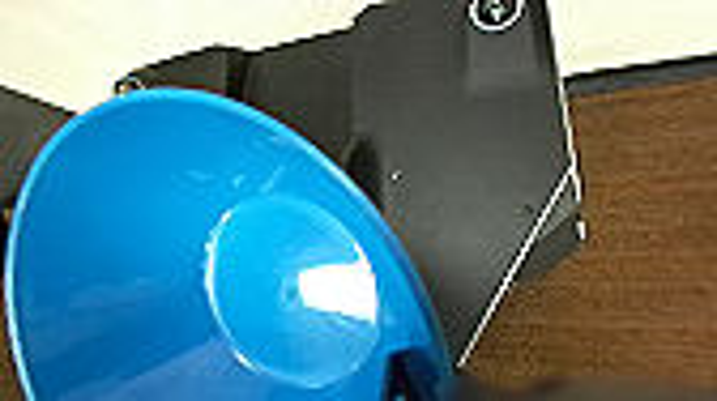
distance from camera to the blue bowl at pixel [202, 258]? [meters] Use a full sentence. The z-distance from the camera to the blue bowl at pixel [202, 258] is 0.193 metres.
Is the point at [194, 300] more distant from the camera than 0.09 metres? Yes
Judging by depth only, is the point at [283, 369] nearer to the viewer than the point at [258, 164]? No
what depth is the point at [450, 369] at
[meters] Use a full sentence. The distance from the camera to the point at [450, 369] is 0.103 metres.
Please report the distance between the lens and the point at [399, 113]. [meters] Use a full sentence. From where the picture was taken, the point at [399, 113] is about 0.444 metres away.
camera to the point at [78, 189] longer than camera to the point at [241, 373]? No
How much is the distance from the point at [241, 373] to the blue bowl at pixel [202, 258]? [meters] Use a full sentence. As the crow flies, the point at [241, 373] to the blue bowl at pixel [202, 258] is 0.059 metres.
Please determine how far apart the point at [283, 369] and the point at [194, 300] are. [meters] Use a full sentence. The distance of the point at [283, 369] from the point at [194, 300] is about 0.056 metres.
